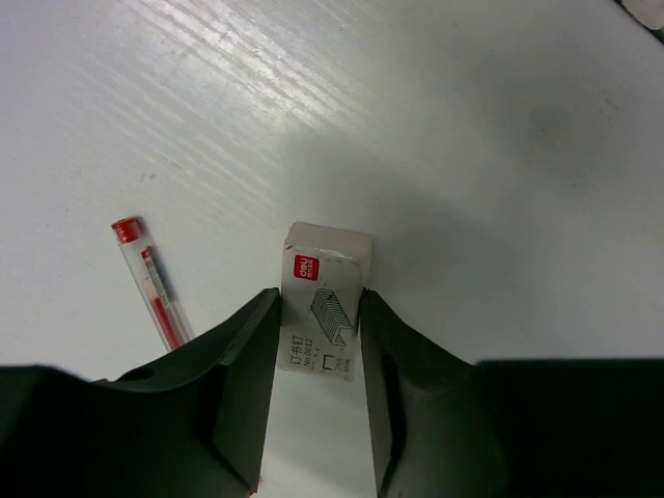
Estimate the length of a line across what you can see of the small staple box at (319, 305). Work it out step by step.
Real span ≈ 5.5 cm
Endpoints: (308, 373), (332, 227)
Span in the image = √((332 - 308)² + (373 - 227)²) = 148 px
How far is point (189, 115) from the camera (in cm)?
13.6
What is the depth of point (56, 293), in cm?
17.2
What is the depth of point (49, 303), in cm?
17.4
